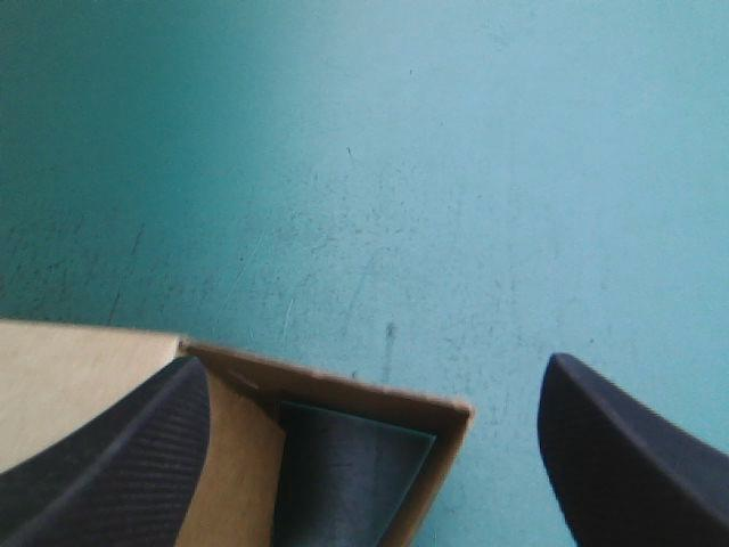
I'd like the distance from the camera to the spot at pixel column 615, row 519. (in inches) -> Close to 3.5 in.
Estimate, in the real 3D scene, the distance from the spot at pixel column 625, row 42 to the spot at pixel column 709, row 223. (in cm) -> 16.8 cm
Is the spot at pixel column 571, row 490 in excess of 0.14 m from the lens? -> nope
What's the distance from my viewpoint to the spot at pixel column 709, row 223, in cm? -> Maybe 40.7 cm.
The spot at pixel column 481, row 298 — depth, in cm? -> I'd say 39.1 cm.
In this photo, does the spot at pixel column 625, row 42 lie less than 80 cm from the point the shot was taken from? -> yep
